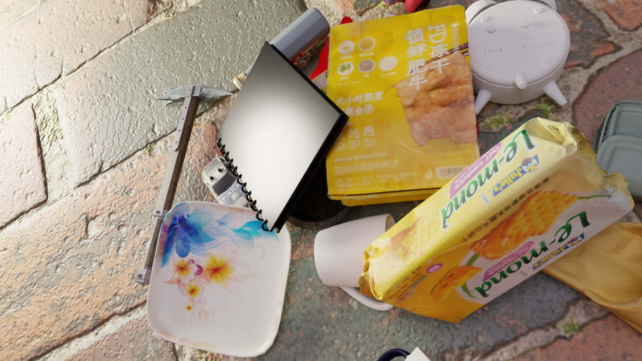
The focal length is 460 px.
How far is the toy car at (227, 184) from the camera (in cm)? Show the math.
Edge pixels: (215, 157), (245, 206)
True size ≈ 8.2 cm
Size in the image = √((245 − 215)² + (206 − 157)²) = 57 px
Distance from the camera = focal length × true size / size in the image = 460 × 8.2 / 57 = 66.2 cm
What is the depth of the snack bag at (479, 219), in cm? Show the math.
Edge pixels: (366, 296), (578, 130)
True size ≈ 25.8 cm
Size in the image = √((578 − 366)² + (296 − 130)²) = 269 px
Distance from the camera = focal length × true size / size in the image = 460 × 25.8 / 269 = 44.1 cm
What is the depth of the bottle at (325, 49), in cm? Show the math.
Edge pixels: (346, 16), (313, 78)
True size ≈ 10.6 cm
Size in the image = √((346 − 313)² + (78 − 16)²) = 70 px
Distance from the camera = focal length × true size / size in the image = 460 × 10.6 / 70 = 69.7 cm
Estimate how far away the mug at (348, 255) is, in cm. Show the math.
Edge pixels: (380, 214), (380, 310)
True size ≈ 11.4 cm
Size in the image = 310 − 214 = 96 px
Distance from the camera = focal length × true size / size in the image = 460 × 11.4 / 96 = 54.6 cm
